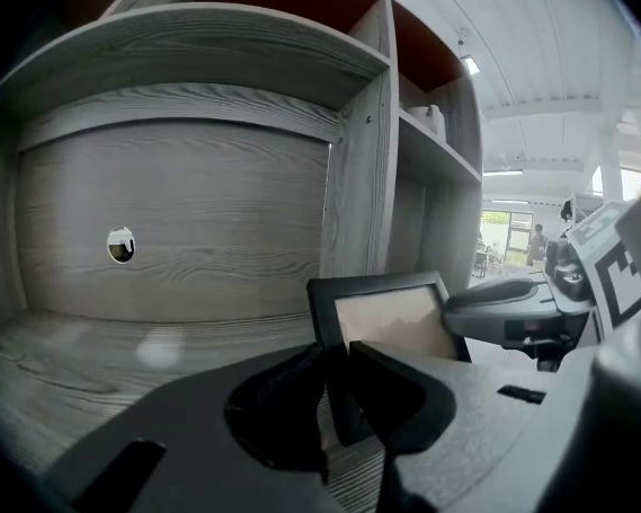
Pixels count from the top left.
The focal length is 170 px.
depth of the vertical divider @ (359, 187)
It's about 6.9 in away.
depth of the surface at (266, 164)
It's about 8.4 in away.
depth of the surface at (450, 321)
It's about 5.1 in away.
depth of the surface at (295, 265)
It's about 10.2 in away.
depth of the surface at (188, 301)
It's about 8.1 in away.
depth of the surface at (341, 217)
It's about 8.3 in away.
